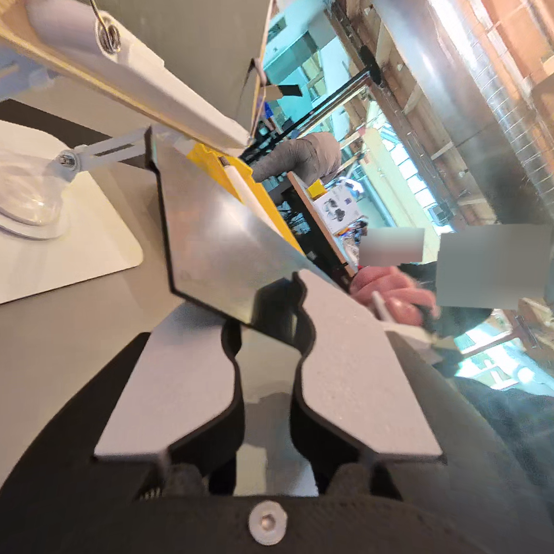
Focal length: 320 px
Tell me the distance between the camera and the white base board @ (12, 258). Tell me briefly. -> About 23.4 cm.
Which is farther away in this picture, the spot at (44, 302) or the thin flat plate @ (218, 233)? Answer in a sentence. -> The spot at (44, 302) lies farther out.
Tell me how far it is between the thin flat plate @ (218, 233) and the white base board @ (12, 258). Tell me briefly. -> Estimated: 21.6 cm.
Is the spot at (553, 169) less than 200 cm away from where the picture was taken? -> Nope
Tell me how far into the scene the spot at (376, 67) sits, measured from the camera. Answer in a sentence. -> The depth is 350.4 cm.
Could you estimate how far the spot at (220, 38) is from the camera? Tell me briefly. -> Roughly 25.4 cm.
